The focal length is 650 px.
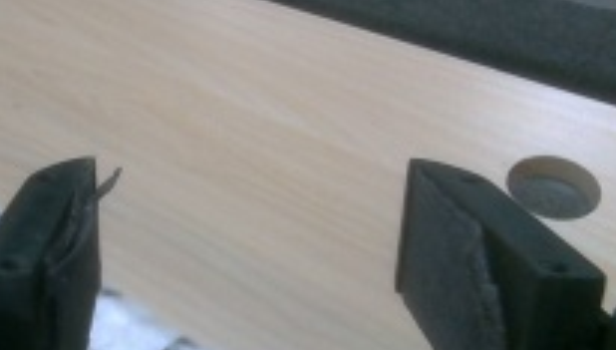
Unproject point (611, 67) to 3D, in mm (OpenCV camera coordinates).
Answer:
(595, -217, 1420)

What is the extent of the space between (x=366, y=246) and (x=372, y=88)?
0.136 m

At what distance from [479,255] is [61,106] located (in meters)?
0.450

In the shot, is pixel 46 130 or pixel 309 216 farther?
pixel 46 130

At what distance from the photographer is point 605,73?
140.9 cm

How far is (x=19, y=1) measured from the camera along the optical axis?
0.577 metres

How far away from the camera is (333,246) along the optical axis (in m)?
0.385

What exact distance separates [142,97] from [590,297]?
0.438 m

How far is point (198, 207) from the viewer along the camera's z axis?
1.332ft

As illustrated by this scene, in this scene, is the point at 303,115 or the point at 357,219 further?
the point at 303,115

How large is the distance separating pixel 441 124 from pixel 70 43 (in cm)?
30.8

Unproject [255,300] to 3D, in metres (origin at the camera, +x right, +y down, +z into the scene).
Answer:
(-0.030, 0.069, 0.361)

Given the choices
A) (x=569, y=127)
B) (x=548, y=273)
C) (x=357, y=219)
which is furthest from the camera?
(x=569, y=127)

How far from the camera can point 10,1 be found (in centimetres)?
57.8

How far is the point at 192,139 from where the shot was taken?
17.57 inches

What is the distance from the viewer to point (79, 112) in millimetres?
470

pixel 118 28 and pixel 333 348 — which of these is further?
pixel 118 28

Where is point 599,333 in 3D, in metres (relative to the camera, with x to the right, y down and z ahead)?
(0.030, 0.017, 0.076)

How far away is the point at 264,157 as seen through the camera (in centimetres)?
43.3

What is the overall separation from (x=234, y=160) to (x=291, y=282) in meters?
0.102

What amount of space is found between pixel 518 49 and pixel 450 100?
109.0cm

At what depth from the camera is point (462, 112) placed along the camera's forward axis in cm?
45.5

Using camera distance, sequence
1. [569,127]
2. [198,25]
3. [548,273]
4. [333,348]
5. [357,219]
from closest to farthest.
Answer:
[548,273] < [333,348] < [357,219] < [569,127] < [198,25]
